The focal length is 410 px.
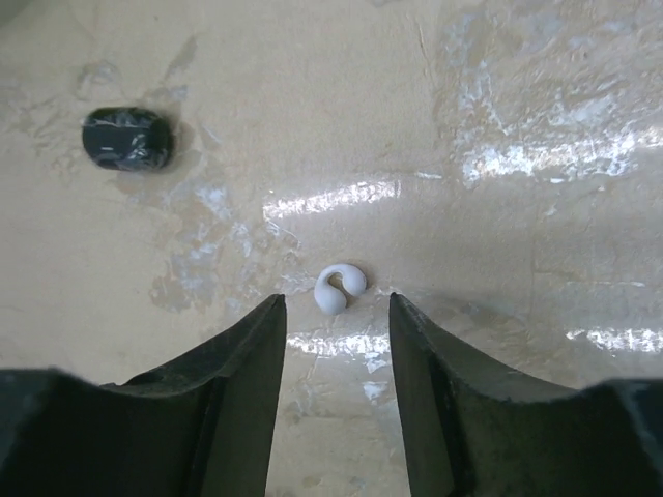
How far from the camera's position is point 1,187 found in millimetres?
351

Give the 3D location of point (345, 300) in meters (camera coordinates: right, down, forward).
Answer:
(0.003, 0.024, 0.212)

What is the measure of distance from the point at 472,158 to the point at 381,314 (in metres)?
0.085

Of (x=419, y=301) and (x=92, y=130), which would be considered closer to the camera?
(x=419, y=301)

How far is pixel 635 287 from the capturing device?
0.514 ft

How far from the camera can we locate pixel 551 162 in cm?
16.6

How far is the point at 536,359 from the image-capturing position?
6.87 inches

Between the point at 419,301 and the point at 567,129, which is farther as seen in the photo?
the point at 419,301

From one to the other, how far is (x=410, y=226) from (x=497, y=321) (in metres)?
0.058

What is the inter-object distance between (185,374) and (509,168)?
152 mm

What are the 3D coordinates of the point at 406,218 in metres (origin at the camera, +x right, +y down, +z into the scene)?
(0.032, -0.017, 0.195)

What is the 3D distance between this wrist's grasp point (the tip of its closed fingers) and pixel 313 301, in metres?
0.073

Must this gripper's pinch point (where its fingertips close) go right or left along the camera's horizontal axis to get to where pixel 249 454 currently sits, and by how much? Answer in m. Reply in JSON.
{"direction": "left", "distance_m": 0.019}

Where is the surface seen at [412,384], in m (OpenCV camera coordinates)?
(0.018, 0.033, 0.102)

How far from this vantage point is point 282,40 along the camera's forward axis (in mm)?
217

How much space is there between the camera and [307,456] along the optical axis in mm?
232

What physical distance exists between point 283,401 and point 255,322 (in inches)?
5.58

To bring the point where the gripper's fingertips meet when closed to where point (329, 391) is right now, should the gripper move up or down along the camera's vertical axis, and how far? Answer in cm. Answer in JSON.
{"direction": "down", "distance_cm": 5.7}

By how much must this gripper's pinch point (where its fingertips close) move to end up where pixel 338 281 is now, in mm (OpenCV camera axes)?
(1, -4, 64)

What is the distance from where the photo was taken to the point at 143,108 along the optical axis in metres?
0.245

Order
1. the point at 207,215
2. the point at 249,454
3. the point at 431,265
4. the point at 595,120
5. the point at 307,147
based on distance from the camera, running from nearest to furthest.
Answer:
the point at 249,454 < the point at 595,120 < the point at 431,265 < the point at 307,147 < the point at 207,215

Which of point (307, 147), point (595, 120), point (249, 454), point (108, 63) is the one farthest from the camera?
point (108, 63)

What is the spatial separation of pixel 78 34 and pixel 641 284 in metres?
0.375

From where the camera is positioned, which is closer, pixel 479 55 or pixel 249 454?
pixel 249 454

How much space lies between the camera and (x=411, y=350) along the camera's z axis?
103 millimetres

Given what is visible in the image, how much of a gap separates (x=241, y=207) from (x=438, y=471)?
190mm

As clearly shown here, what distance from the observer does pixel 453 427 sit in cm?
6.7
